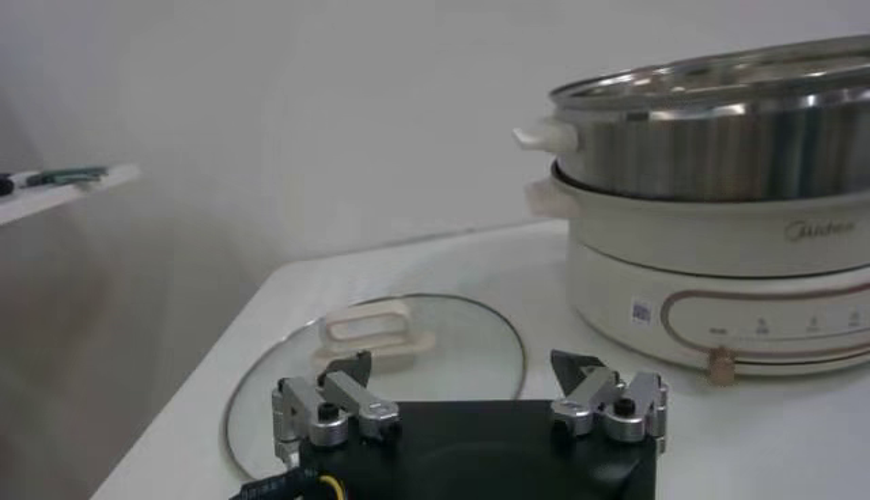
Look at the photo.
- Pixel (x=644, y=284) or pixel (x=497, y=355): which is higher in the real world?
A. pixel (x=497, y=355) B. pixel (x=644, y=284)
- B.
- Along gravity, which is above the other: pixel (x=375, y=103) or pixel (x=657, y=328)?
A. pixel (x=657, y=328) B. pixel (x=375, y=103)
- B.
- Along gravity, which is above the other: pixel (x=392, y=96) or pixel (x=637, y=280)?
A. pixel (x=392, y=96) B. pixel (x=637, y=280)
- A.
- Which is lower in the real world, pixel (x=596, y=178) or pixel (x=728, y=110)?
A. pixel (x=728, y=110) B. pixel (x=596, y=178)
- B.
